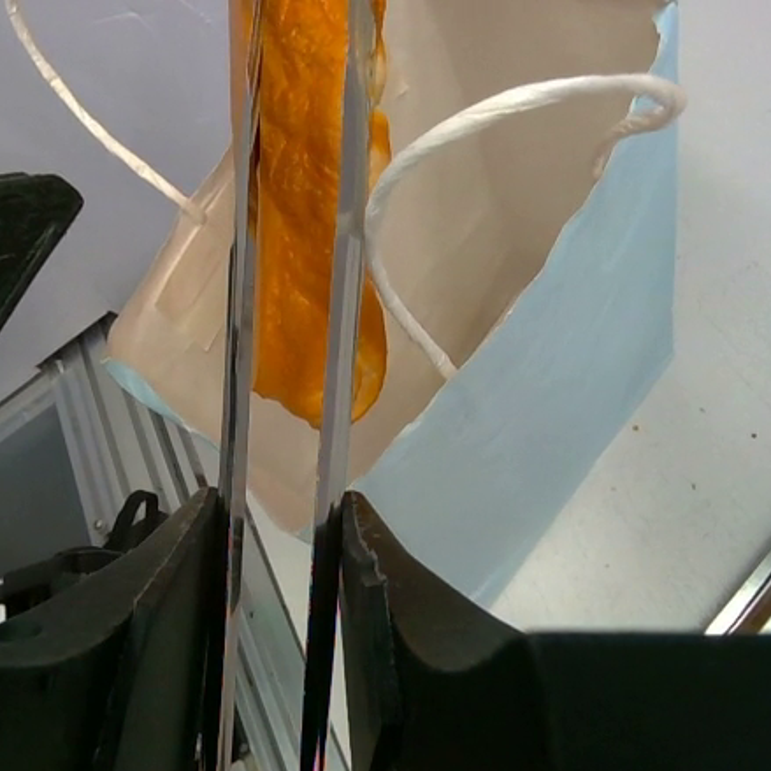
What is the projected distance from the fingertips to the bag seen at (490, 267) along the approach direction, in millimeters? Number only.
261
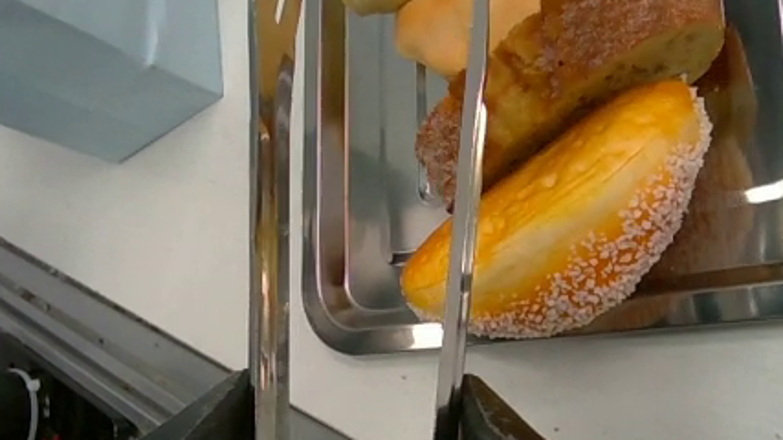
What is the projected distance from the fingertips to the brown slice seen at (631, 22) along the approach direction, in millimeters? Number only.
117
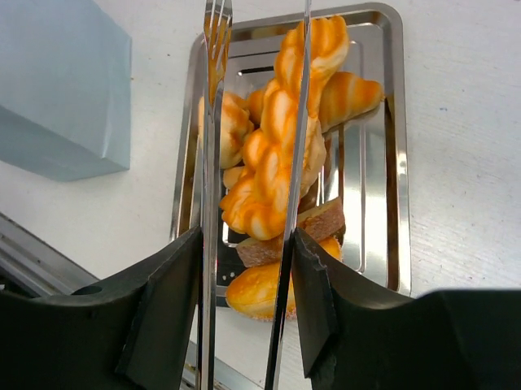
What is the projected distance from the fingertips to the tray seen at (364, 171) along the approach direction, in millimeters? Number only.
157
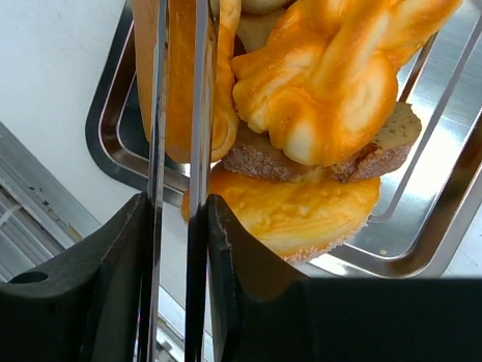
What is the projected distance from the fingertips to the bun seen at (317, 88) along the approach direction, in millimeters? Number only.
63
